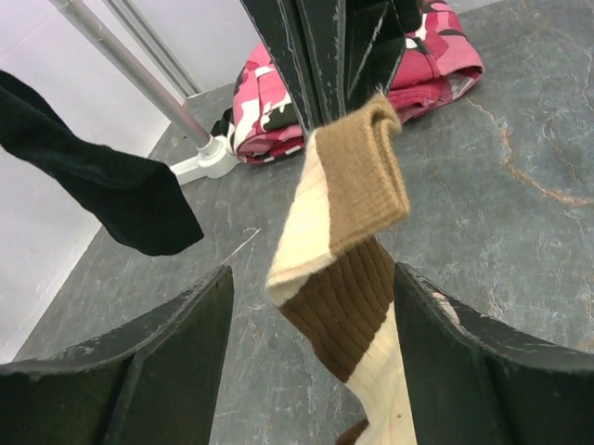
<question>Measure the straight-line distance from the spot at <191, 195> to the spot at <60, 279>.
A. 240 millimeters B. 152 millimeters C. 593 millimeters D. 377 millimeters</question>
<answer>A</answer>
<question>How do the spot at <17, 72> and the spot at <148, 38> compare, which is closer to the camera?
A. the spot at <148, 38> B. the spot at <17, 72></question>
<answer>B</answer>
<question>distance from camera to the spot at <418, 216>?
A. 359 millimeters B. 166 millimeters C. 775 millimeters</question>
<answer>A</answer>
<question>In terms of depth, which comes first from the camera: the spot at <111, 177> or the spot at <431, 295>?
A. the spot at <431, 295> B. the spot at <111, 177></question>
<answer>A</answer>
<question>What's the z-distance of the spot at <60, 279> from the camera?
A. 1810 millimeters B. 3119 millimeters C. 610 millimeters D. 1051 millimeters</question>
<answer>C</answer>
